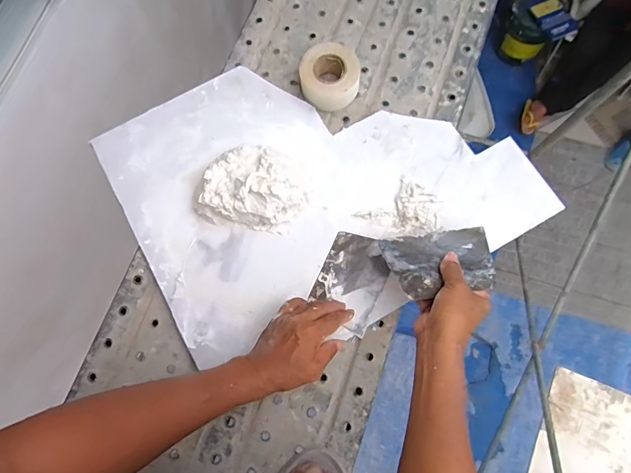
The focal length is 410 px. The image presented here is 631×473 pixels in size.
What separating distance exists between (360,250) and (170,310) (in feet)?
1.024

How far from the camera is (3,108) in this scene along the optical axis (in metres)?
0.998

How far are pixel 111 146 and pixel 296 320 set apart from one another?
0.471 m

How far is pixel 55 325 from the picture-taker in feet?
4.297

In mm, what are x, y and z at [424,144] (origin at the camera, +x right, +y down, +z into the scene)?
(186, -157, 694)

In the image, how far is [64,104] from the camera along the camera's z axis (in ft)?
3.769

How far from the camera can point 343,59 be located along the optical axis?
693 millimetres

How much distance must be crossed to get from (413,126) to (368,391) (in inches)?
17.36

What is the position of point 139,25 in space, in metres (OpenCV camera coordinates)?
(-0.602, -0.721, 1.394)

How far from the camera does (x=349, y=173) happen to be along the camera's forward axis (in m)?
0.689

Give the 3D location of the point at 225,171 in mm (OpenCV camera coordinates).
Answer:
(-141, -101, 640)

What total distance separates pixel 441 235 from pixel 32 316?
1.246 m

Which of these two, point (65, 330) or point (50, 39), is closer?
point (50, 39)

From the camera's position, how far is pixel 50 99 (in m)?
1.107

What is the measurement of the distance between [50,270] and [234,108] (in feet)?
2.928

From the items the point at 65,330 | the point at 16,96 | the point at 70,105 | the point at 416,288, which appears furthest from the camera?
the point at 65,330

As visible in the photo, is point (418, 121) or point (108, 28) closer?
point (418, 121)

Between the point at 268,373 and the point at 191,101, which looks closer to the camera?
the point at 268,373

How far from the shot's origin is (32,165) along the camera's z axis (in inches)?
43.57

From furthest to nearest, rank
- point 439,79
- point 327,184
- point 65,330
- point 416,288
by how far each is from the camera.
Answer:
point 65,330
point 439,79
point 327,184
point 416,288

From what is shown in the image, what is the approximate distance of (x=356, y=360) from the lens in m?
0.624

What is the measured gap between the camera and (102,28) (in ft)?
4.081

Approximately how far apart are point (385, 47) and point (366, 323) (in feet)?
1.696
